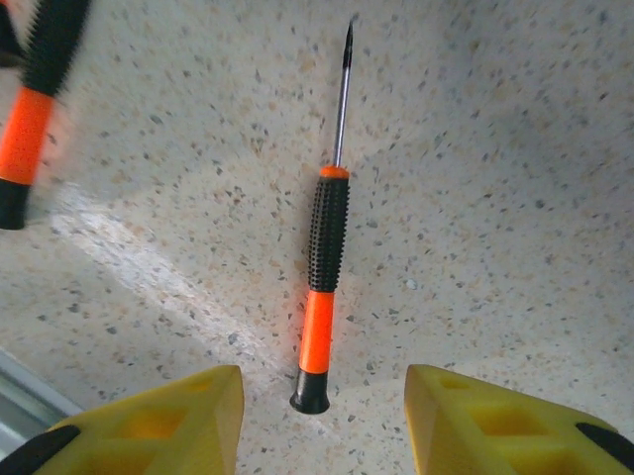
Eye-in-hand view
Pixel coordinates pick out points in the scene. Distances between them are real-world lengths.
* **point (442,343) distance from point (83,155):** 6.3 in
* **point (442,343) depth value:** 6.5 in
* **camera range to point (353,248):** 6.1 in
